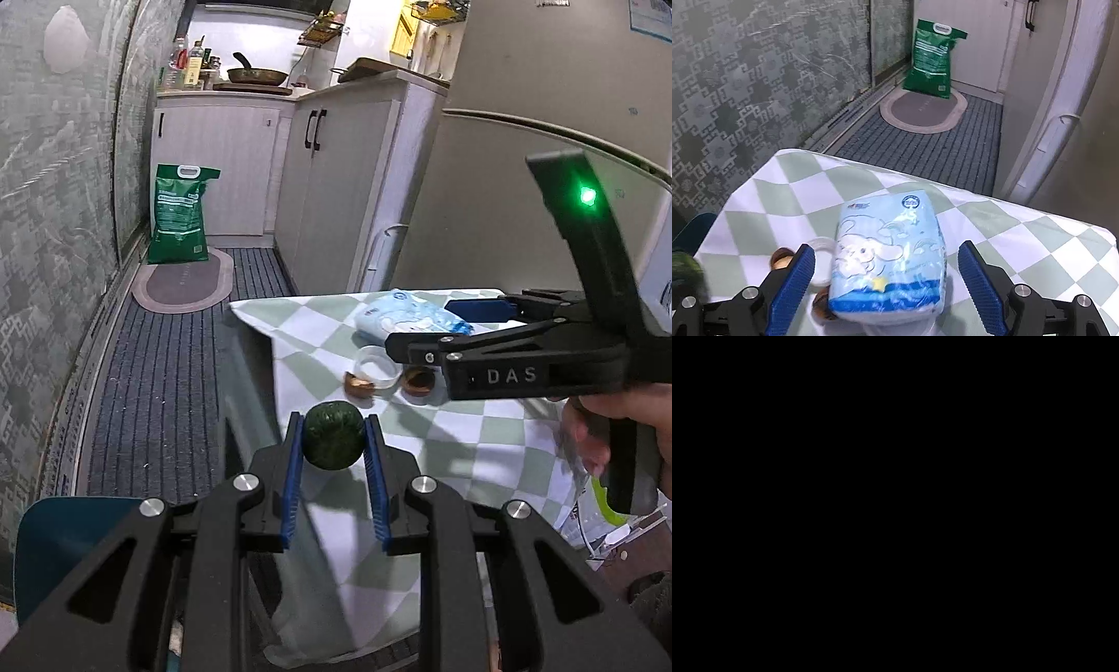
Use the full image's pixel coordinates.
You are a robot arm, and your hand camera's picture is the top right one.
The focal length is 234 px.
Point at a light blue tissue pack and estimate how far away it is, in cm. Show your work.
Position in the image: (889, 264)
Endpoints: (834, 257), (945, 257)
Size in pixels = 945 - 834 = 111 px
Real size: about 5.7 cm
Distance from the camera = focal length * real size / size in pixels = 234 * 5.7 / 111 = 12.0 cm
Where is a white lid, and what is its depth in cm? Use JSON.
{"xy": [894, 334], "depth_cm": 10.1}
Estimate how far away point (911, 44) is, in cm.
128.4
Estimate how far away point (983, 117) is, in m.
1.076
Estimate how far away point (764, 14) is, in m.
0.382
